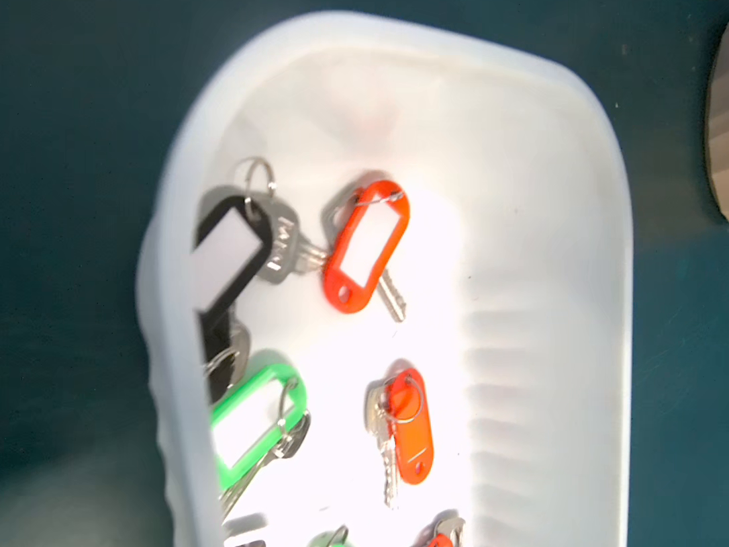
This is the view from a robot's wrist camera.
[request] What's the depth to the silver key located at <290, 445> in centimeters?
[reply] 15.9
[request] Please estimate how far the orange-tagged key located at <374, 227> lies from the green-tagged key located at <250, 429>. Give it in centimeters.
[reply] 7.9
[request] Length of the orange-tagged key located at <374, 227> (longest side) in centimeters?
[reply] 4.8
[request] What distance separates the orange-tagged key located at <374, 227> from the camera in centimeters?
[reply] 16.2
